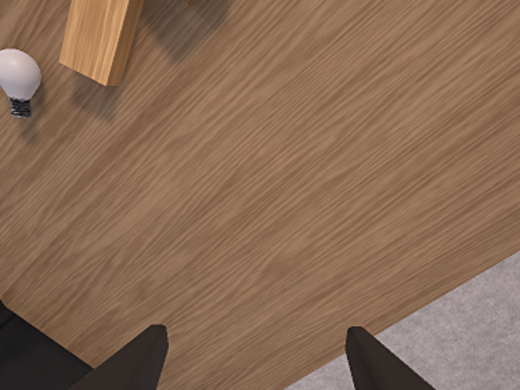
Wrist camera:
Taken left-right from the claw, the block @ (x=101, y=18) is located 127 millimetres left.
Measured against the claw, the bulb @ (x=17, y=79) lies left.
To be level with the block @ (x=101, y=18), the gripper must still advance 221 millimetres.
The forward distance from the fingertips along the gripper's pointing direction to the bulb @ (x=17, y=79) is 221 millimetres.
